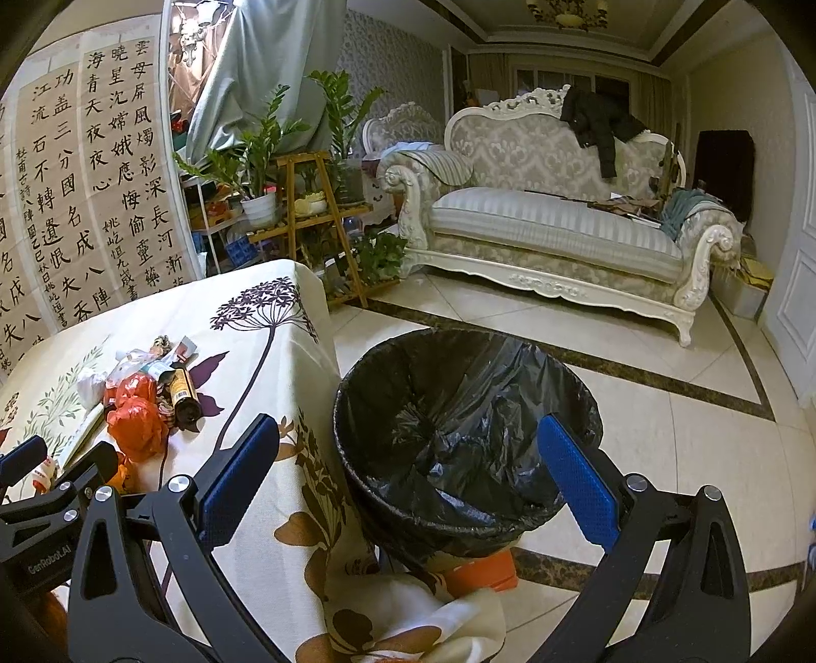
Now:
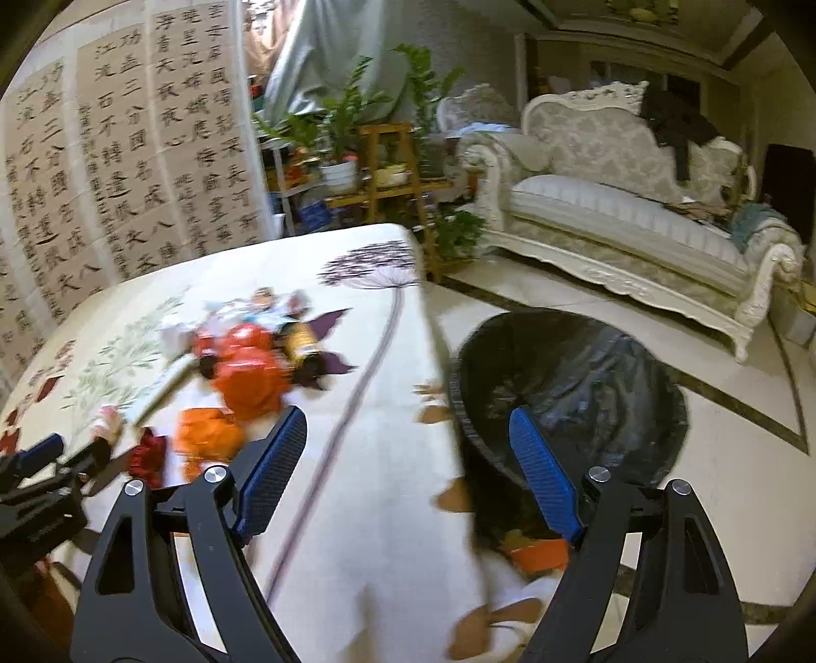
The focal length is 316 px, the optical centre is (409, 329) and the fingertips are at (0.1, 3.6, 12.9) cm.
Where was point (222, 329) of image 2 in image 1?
[121, 379]
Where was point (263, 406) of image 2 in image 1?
[148, 449]
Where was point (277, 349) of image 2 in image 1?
[162, 396]
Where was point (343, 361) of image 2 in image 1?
[216, 404]
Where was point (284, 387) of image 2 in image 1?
[166, 431]
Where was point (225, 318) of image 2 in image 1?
[124, 369]
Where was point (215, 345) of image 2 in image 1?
[117, 395]
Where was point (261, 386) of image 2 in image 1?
[142, 432]
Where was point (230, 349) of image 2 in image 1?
[122, 398]
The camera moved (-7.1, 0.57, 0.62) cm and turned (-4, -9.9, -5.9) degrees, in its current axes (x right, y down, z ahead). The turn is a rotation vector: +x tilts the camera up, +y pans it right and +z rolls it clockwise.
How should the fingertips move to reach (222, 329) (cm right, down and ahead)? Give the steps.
Same point in image 1: (121, 379)
Lens distortion: too large to triangulate
Depth ≈ 24.3 cm
Right of the camera ≈ -16.4 cm
Down from the camera ≈ 0.0 cm
From the fingertips = (right, down, depth) - fingertips = (-16.4, 0.0, 24.3) - (0.1, 3.6, 12.9) = (-16.5, -3.6, 11.4) cm
Is that point where the fingertips would close? no
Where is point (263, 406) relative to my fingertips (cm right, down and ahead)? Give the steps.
Same point in image 1: (148, 449)
Lens distortion: too large to triangulate
Depth ≈ 18.8 cm
Right of the camera ≈ -9.6 cm
Down from the camera ≈ 5.1 cm
From the fingertips = (right, down, depth) - fingertips = (-9.6, 5.1, 18.8) - (0.1, 3.6, 12.9) = (-9.7, 1.5, 5.9) cm
Is that point where the fingertips would close? no
